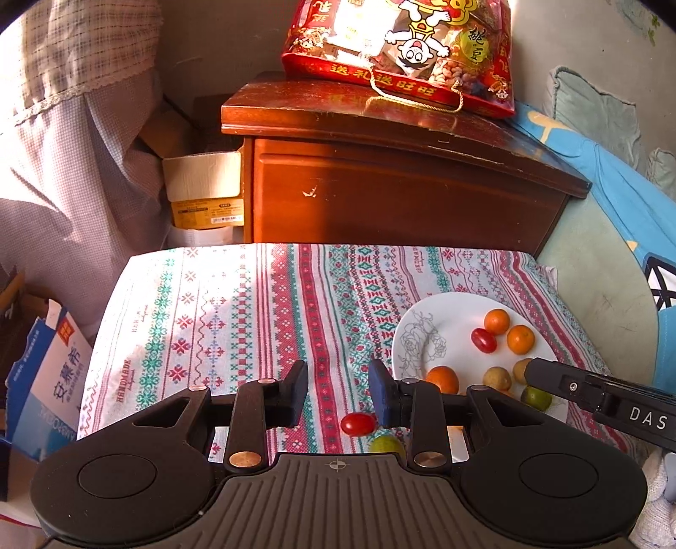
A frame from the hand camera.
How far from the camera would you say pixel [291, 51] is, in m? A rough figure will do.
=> 0.37 m
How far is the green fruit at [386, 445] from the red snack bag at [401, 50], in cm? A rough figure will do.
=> 50 cm
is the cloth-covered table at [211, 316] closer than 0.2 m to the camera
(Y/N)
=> N
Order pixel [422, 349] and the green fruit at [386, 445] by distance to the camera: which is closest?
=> the green fruit at [386, 445]
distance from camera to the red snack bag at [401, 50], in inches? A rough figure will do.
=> 14 in
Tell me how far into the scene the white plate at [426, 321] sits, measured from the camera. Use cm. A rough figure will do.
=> 31 cm
